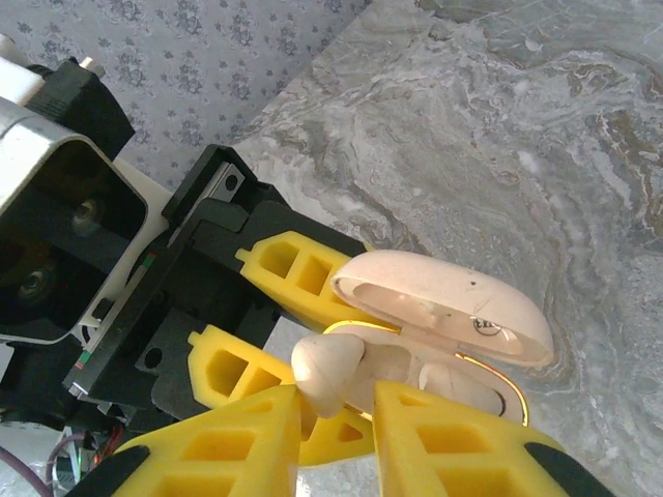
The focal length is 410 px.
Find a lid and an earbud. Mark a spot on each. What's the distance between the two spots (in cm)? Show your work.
Lid: pixel (429, 295), depth ≈ 9.0 cm
Earbud: pixel (325, 359), depth ≈ 8.8 cm
Offset across the image ≈ 2.7 cm
Depth offset = 9.0 − 8.8 = 0.2 cm
Straight-line distance = √(offset across the image² + depth offset²) = √(2.7² + 0.2²) = 2.7 cm
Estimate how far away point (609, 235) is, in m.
0.333
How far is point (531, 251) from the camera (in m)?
0.356
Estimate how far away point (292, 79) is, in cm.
74.3
